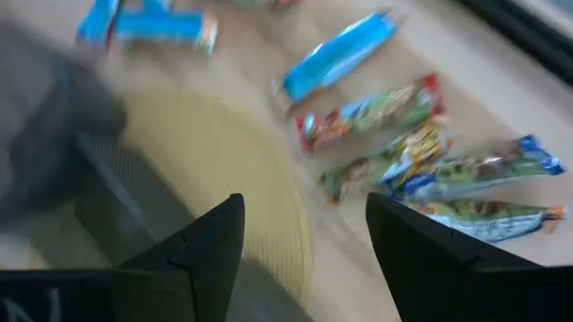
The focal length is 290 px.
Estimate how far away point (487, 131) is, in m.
0.253
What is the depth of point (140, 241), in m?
0.336
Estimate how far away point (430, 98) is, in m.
0.255
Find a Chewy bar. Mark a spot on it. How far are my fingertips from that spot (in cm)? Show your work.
Where the fingertips would meet: pixel (312, 208), depth ≈ 10.9 cm
Chewy bar: pixel (337, 56), depth ≈ 26.3 cm
Ahead = object depth - fingertip depth = 26.3 - 10.9 = 15.4 cm
Right of the fingertips ≈ 3.7 cm
Down from the fingertips ≈ -11.1 cm
Distance = √(ahead² + right² + down²) = √(15.4² + 3.7² + (-11.1)²) = 19.3 cm
